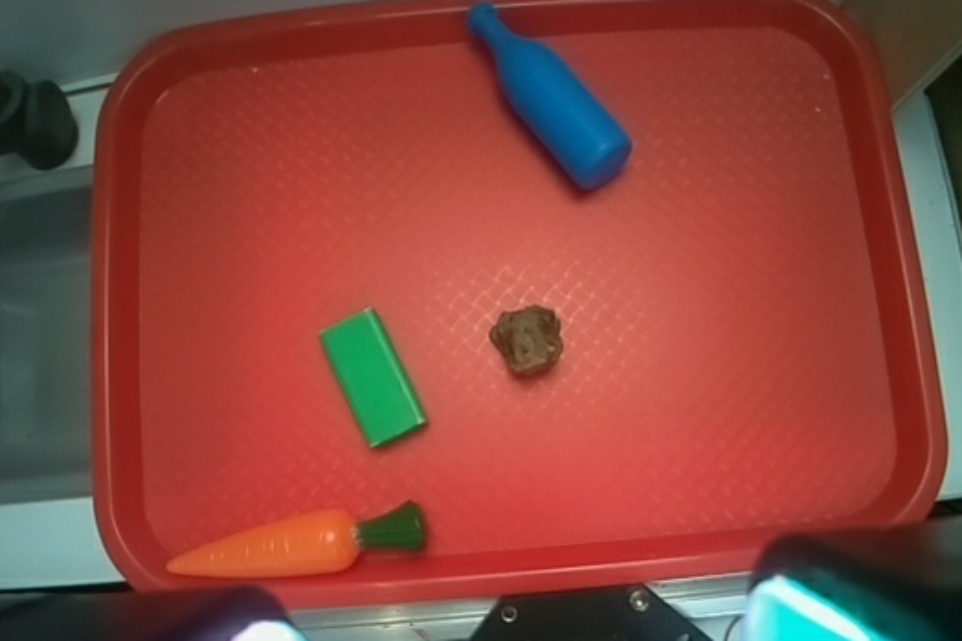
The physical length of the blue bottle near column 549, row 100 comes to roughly 118mm.
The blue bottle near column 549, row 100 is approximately 35mm in width.
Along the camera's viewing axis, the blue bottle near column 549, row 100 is 303mm out.
